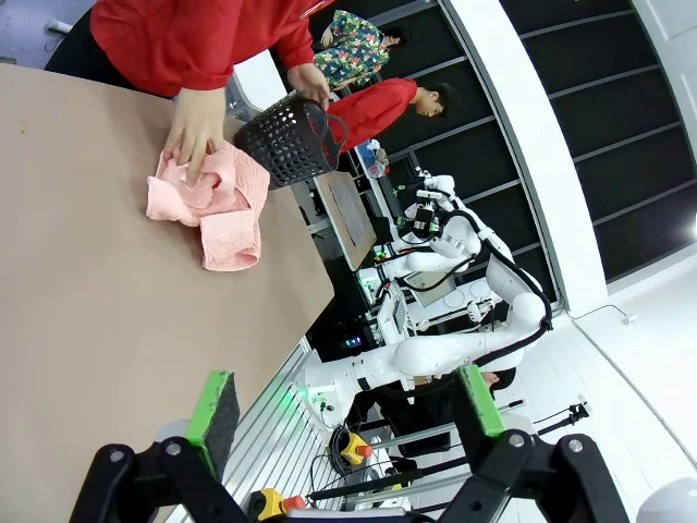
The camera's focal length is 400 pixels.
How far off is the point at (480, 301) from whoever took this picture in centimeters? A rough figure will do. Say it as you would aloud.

Two hundred ninety-eight centimetres

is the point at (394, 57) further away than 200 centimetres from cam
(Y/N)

Y

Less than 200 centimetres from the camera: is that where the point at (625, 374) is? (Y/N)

N

